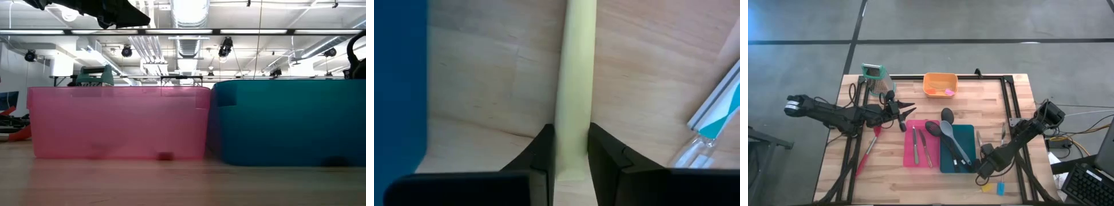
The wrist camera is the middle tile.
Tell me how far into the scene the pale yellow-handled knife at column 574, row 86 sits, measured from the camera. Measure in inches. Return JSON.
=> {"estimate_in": 3.3}
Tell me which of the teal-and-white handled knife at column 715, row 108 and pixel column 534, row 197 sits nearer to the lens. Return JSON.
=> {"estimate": "pixel column 534, row 197"}
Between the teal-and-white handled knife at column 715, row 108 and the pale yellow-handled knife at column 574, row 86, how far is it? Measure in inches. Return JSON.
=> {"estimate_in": 3.2}
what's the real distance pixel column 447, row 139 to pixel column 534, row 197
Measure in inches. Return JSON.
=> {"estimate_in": 2.8}
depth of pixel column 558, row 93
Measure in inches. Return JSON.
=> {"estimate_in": 3.5}
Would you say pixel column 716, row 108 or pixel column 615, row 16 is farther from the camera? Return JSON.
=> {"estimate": "pixel column 716, row 108"}
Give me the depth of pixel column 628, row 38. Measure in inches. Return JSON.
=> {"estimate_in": 3.2}
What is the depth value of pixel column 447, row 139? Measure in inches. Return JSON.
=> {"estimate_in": 3.7}
